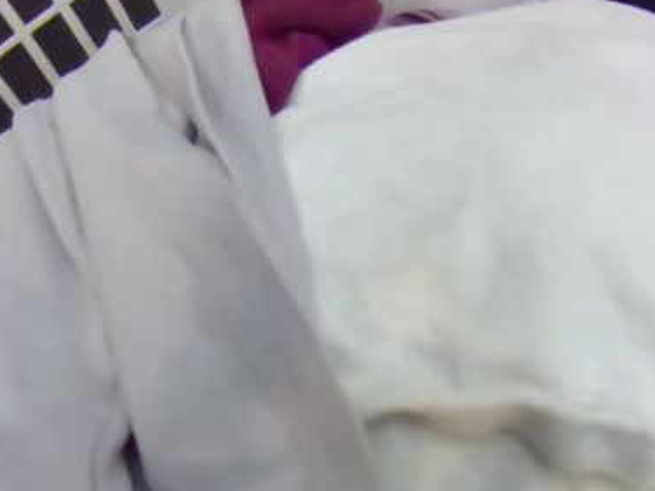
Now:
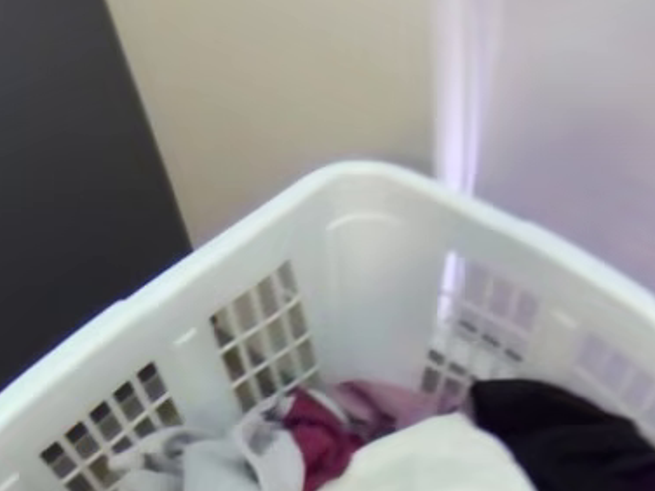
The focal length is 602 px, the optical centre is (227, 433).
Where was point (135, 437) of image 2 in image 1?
[78, 22]
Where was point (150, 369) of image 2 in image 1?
out of view
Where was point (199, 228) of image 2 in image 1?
out of view
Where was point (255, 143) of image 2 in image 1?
out of view
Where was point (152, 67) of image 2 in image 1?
out of view
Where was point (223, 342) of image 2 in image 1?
out of view
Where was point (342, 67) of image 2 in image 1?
out of view
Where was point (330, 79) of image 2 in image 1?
out of view
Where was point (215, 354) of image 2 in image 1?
out of view
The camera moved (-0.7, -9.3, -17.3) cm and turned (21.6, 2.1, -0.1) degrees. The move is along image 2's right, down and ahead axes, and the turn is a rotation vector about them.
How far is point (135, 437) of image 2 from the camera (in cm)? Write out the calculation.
Same point in image 1: (78, 22)
Lens distortion: too large to triangulate
Estimated depth ≈ 42.7 cm
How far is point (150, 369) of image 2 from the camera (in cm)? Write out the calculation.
Same point in image 1: out of view, so can't triangulate
Estimated depth ≈ 40.3 cm
